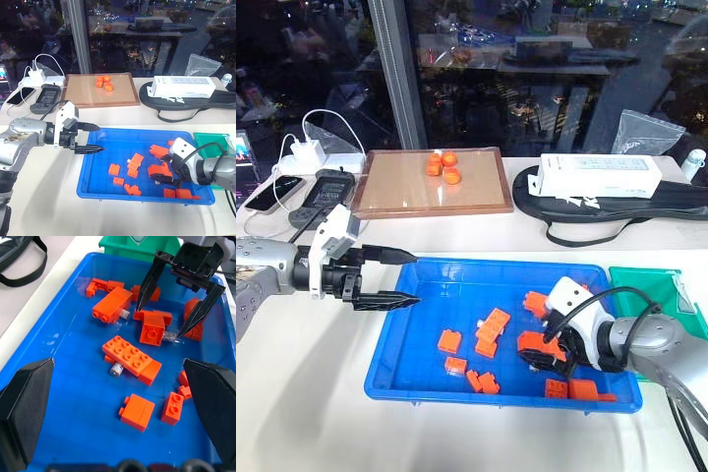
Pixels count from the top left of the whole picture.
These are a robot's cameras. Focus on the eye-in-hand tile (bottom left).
Give me the width of the orange block at (152, 330), please. (in millimeters) No need to be exact.
29 mm
How long is the orange block at (152, 330) from one end to the other (millimeters)? No need to be exact.
42 mm
What's the depth to the battery at (170, 336) (millimeters)? No need to be exact.
281 mm
How far from the long block at (132, 358) is the battery at (170, 336) (millimeters)? No need to be exact.
79 mm
Give me the depth of the orange block at (152, 330). (in millimeters) No need to be exact.
266 mm
depth of the long block at (132, 358)
(in millimeters) No need to be exact.
240 mm
